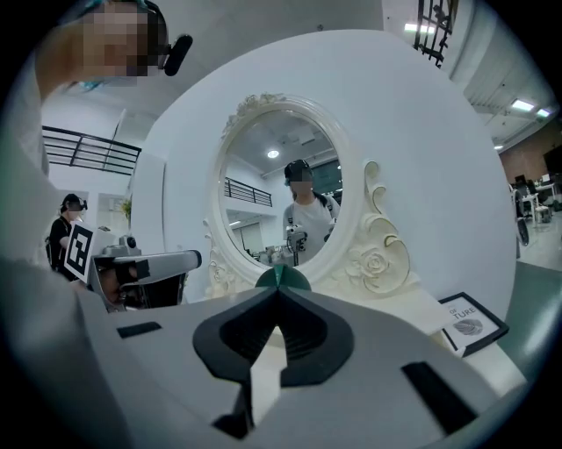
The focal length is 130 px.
How far would I have to move to get from the surface at (216, 291) to the surface at (321, 105) in a straight line? In inches, please.
about 27.6 inches
Range to the surface at (218, 184)? In inches, please.
about 20.1 inches
The surface at (391, 218): less than 5 inches from camera?
no
What distance is the surface at (321, 105) from the camera at? In inches, please.
about 12.1 inches
